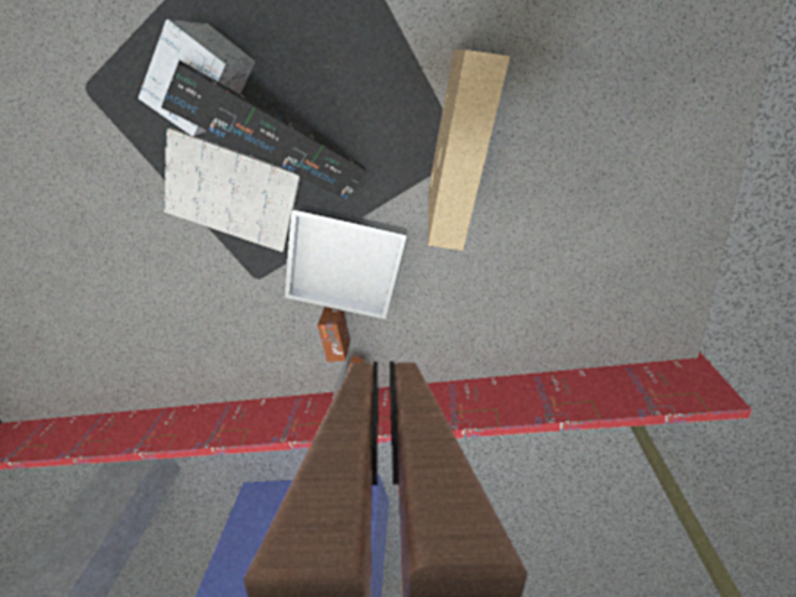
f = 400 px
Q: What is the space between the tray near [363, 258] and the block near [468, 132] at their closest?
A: 6.1 cm
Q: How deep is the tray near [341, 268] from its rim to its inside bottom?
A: 2.4 cm
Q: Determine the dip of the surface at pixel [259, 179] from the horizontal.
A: 0°
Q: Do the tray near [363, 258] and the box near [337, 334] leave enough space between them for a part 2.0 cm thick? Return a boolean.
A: False
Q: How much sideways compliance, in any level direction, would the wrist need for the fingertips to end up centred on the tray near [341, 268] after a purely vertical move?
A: 24.0 cm
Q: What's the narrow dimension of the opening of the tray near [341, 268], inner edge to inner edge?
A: 14.4 cm
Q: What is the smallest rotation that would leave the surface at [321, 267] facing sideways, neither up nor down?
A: 90°
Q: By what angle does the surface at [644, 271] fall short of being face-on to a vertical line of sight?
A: 0°
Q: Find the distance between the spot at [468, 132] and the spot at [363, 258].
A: 31.0 cm
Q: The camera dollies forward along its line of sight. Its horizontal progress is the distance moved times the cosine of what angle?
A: 57°
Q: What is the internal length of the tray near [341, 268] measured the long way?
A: 16.0 cm
